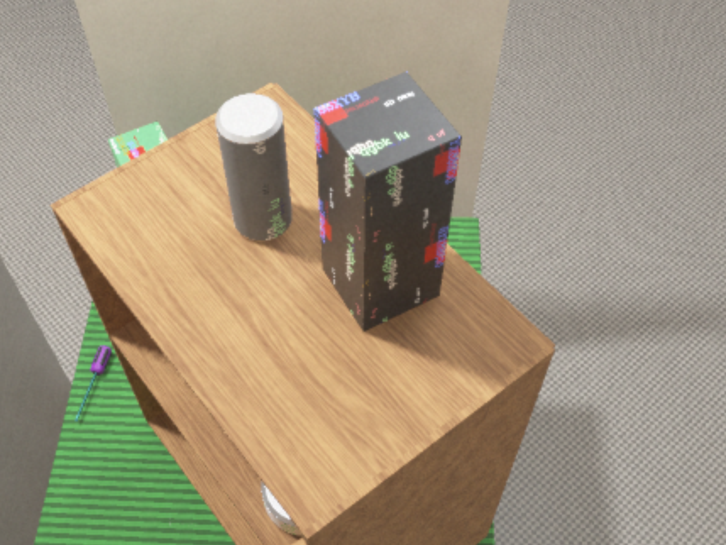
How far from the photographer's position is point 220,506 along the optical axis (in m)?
1.132

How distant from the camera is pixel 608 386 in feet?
6.521

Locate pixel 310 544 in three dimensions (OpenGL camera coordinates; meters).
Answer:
(-0.039, -0.199, -0.666)

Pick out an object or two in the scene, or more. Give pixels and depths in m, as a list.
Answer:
- can (256,165): 0.715 m
- box (385,197): 0.617 m

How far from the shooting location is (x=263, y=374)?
72.8cm

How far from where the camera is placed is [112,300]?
97.1 centimetres

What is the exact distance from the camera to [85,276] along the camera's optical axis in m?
0.915

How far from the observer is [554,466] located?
1.883 m

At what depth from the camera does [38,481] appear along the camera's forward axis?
1761 millimetres

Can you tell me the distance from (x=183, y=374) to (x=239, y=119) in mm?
209

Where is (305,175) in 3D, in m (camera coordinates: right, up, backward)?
(-0.054, 0.091, -0.846)

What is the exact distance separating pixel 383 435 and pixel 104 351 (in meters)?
0.659

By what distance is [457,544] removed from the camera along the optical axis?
103.6cm
